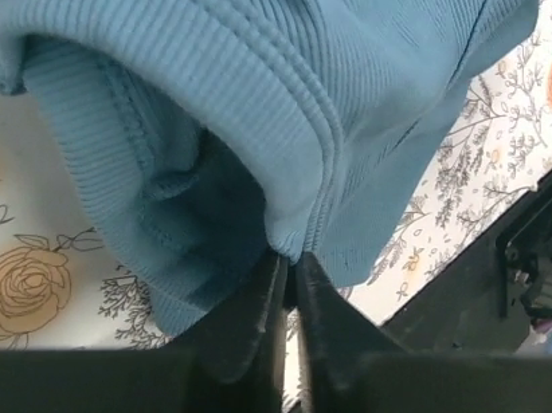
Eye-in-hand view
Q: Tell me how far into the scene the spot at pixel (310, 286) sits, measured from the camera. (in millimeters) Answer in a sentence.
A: The spot at pixel (310, 286) lies at roughly 109 mm from the camera.
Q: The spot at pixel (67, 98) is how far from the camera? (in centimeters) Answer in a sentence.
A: The spot at pixel (67, 98) has a depth from the camera of 11 cm.
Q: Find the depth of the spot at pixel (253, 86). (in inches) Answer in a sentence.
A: The distance between the lens and the spot at pixel (253, 86) is 4 in.
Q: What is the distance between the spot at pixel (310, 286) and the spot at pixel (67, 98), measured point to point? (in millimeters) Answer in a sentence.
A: As the crow flies, the spot at pixel (310, 286) to the spot at pixel (67, 98) is 65 mm.
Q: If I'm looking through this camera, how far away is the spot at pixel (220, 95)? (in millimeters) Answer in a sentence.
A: The range from the camera to the spot at pixel (220, 95) is 103 mm.
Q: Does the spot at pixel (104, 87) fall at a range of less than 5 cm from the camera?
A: no
